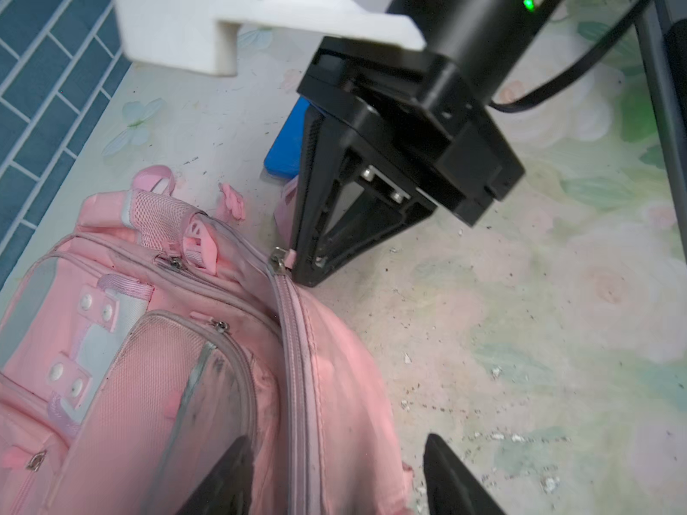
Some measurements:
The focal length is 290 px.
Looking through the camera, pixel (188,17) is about 7.3 centimetres away.
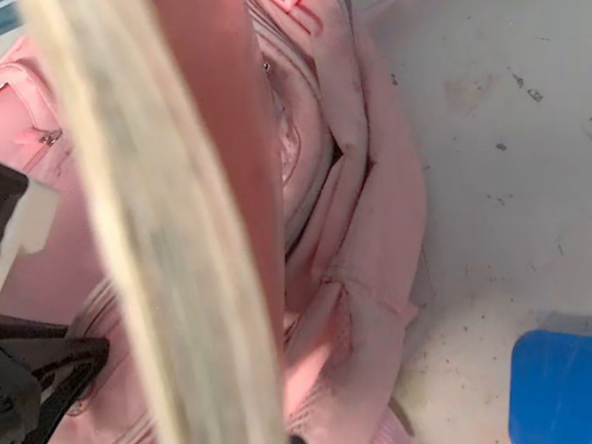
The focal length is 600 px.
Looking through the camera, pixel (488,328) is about 30.1 centimetres away.
